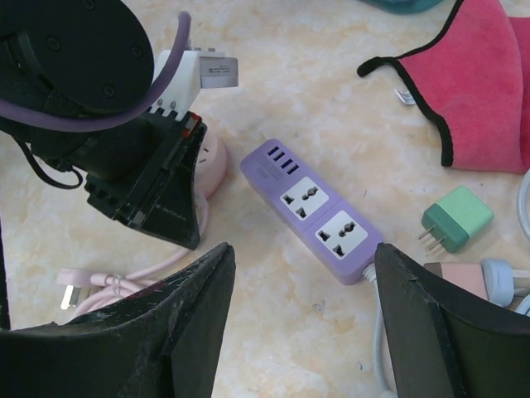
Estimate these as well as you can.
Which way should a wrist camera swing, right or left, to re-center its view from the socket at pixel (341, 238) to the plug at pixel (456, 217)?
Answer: right
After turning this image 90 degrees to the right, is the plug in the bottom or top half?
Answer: bottom
